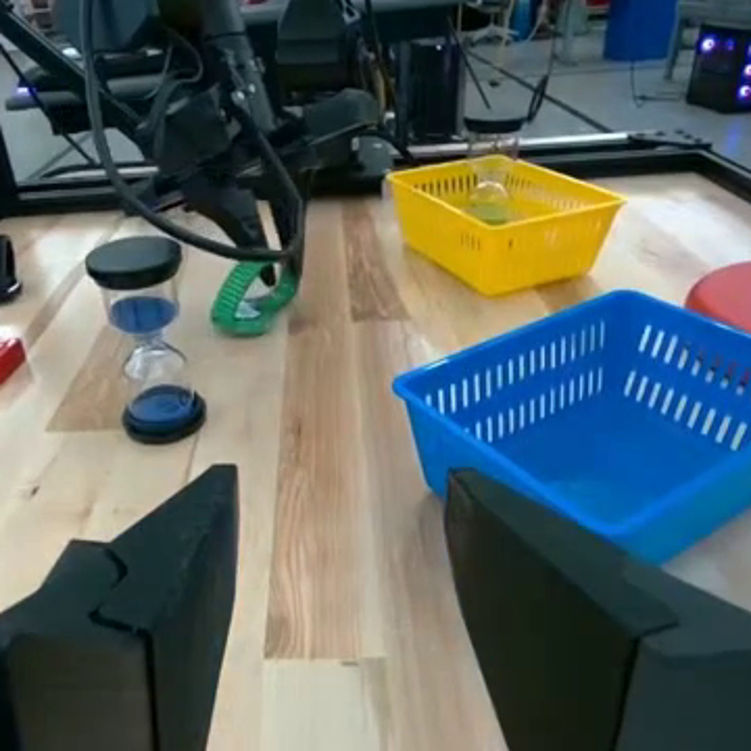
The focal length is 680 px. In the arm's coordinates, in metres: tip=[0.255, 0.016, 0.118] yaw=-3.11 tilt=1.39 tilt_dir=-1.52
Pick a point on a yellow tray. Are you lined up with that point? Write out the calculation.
Yellow tray: at (530, 251)
Going straight down, the gripper lands: below the picture
Error right in the picture ≈ 0.154 m
Error up in the picture ≈ 0.357 m
Picture right, in the arm's axes = (cos(yaw), sin(yaw)) = (cos(-3.11), sin(-3.11)) = (-1.000, -0.032)
Picture up, in the arm's axes = (-sin(yaw), cos(yaw)) = (0.032, -1.000)
Move = error right * picture right + error up * picture up = 0.154 * (-1.000, -0.032) + 0.357 * (0.032, -1.000) = (-0.143, -0.362) m
New position = tip + move = (0.255, 0.016) + (-0.143, -0.362) = (0.112, -0.346) m
Distance to move = sqrt((-0.143)^2 + (-0.362)^2) = 0.389 m
Lined up (within 0.02 m)? 0.389 >= 0.02, so no
